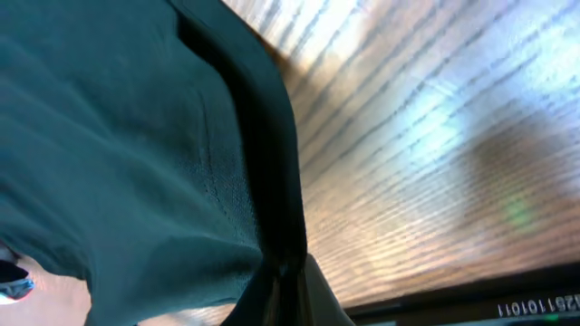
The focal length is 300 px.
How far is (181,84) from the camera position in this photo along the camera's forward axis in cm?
15.9

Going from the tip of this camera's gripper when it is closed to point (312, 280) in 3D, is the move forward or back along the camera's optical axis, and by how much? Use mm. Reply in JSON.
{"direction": "back", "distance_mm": 23}

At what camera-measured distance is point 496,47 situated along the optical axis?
0.340ft

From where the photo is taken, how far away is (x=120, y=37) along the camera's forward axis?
0.15m

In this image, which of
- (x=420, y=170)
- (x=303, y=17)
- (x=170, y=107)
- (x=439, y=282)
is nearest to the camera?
(x=303, y=17)

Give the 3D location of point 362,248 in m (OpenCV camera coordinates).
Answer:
(0.054, 0.061, 0.208)

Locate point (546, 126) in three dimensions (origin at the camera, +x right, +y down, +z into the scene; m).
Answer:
(0.103, -0.014, 0.115)

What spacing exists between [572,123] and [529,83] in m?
0.03

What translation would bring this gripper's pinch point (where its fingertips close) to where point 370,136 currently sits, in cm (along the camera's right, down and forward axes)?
(4.1, -4.7, 5.0)

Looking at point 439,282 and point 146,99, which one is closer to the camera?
point 146,99

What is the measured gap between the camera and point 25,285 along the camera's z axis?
613 mm

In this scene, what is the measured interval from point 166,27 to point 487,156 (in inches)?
6.29

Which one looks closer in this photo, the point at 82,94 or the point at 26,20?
the point at 26,20

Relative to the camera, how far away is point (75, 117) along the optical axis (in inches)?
8.27

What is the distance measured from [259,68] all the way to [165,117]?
3.03 inches

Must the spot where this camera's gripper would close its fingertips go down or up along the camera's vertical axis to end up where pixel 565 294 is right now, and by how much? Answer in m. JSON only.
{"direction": "down", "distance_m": 0.031}

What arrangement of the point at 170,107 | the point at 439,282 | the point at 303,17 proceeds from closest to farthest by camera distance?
the point at 303,17
the point at 170,107
the point at 439,282

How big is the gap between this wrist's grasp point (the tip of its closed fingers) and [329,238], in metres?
0.12

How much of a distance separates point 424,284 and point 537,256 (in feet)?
0.24

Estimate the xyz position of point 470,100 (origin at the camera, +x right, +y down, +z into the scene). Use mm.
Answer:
(74, -25, 118)

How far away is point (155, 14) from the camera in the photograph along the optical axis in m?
0.14

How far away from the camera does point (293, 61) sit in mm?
132

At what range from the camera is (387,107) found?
0.13m

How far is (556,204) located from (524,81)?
6.9cm

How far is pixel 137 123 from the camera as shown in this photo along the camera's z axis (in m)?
0.19

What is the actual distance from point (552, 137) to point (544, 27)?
46mm

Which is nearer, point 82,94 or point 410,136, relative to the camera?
point 410,136
